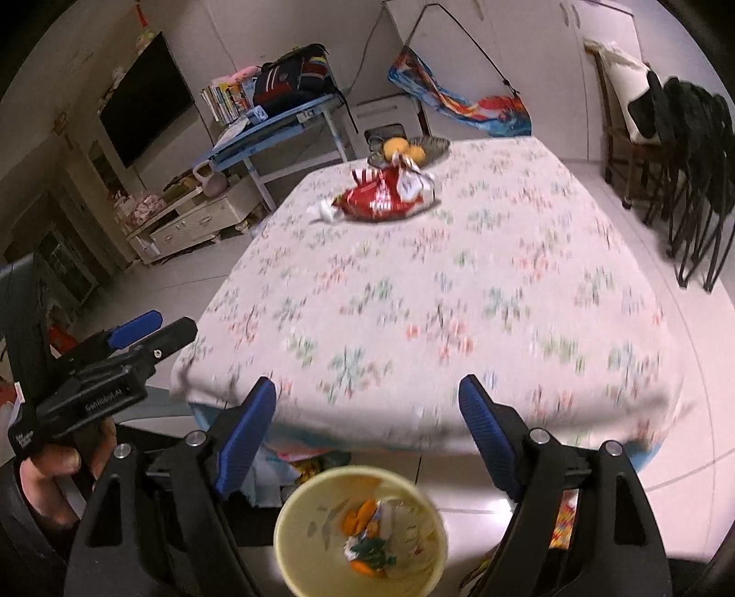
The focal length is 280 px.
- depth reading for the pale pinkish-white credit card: No pale pinkish-white credit card visible
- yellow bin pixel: column 360, row 528
